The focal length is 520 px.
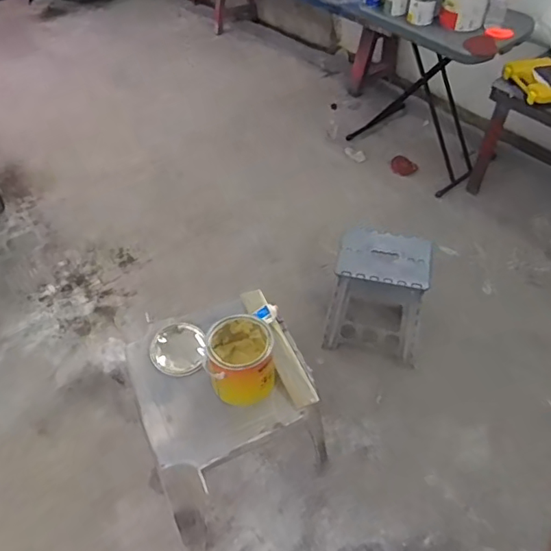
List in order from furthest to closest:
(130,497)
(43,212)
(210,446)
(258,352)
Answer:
(43,212), (130,497), (258,352), (210,446)

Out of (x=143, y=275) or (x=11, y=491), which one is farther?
(x=143, y=275)

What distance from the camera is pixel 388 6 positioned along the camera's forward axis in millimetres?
2241

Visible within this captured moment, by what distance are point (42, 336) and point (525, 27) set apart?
90.91 inches

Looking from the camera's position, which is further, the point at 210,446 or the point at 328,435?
the point at 328,435

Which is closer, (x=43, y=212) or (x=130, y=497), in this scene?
(x=130, y=497)

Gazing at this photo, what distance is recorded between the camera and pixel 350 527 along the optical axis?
1.519m

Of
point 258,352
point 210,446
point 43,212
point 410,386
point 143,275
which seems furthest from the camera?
point 43,212

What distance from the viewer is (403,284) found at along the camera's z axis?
1.590m

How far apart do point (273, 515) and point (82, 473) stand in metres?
0.599

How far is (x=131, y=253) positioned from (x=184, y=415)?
1.146m

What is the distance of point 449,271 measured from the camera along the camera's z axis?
80.24 inches

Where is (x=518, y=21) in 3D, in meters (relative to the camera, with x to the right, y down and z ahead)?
(0.997, -1.042, 2.133)

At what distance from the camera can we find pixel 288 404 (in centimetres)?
127.9

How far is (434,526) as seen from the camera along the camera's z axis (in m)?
1.496

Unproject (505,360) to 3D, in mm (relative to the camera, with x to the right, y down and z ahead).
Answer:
(785, 291, 1775)

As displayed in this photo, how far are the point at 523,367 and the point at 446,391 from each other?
0.282 meters

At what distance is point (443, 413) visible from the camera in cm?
173.4

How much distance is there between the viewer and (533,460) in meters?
1.693

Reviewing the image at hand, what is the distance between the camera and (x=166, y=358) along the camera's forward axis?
1389mm

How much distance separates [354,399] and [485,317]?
0.633 metres

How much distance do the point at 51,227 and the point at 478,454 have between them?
6.551ft

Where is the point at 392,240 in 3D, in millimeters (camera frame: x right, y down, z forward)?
(380, -112, 1689)
